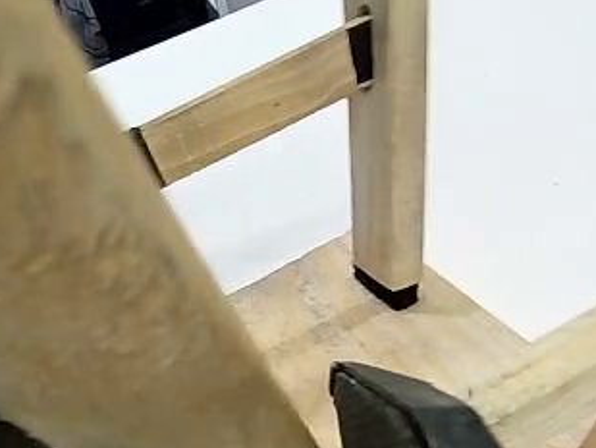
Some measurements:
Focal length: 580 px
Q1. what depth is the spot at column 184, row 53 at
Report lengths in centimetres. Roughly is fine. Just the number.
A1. 69

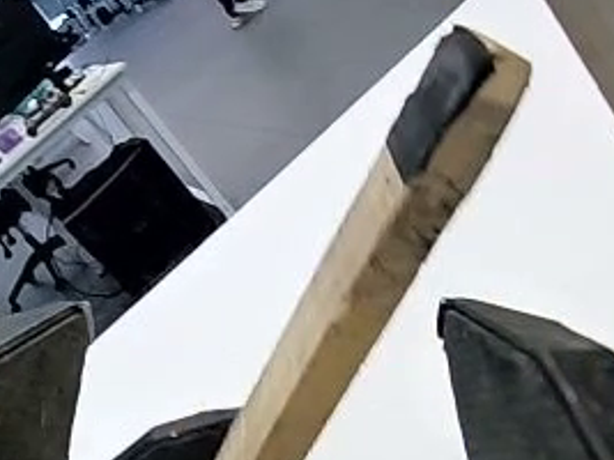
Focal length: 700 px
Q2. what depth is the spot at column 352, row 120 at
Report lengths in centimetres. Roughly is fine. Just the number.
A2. 80

